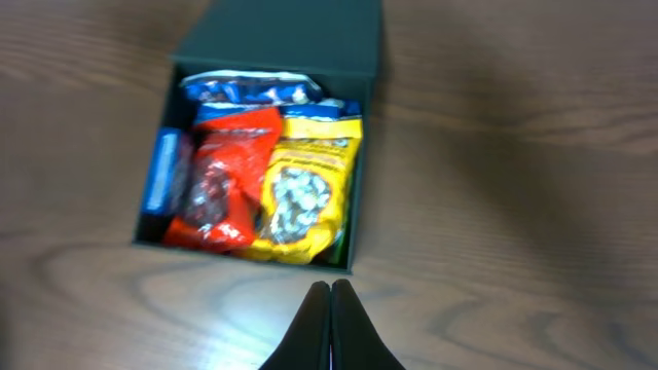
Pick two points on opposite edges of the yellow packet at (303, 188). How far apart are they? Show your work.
Real span: about 8.2 cm
Edges: (265, 174), (344, 203)
Span in pixels = sqrt((344 - 265)^2 + (203 - 174)^2) = 84 px
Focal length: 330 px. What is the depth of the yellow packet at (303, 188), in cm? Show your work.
Distance from the camera = focal length * real span / span in pixels = 330 * 8.2 / 84 = 32.2 cm
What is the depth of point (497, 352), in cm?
33.3
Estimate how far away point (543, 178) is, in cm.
36.4
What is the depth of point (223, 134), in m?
0.342
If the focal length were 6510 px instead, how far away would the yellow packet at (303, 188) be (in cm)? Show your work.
Distance from the camera = focal length * real span / span in pixels = 6510 * 8.2 / 84 = 635.5 cm
